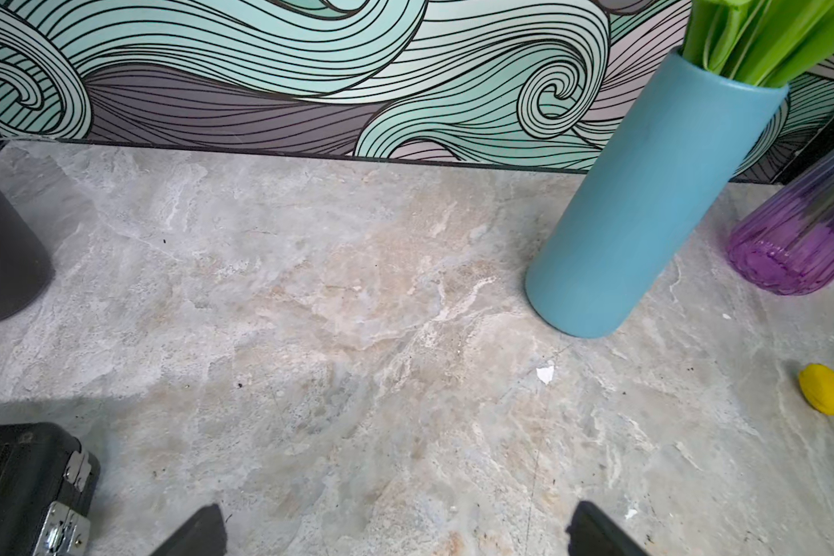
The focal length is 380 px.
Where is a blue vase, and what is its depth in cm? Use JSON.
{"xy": [697, 117], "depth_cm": 23.4}
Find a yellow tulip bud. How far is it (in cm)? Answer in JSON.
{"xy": [831, 394], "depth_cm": 34.8}
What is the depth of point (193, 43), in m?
0.438
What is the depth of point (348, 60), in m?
0.471
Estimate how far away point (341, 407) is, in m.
0.304
